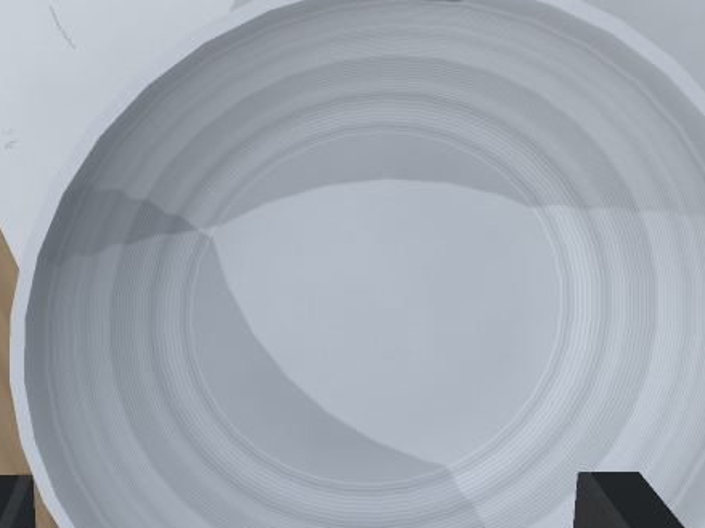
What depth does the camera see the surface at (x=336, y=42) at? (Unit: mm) ~208 mm
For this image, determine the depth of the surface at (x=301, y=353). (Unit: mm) ~244 mm
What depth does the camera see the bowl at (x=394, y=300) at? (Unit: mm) ~243 mm
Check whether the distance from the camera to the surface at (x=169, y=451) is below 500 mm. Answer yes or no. yes
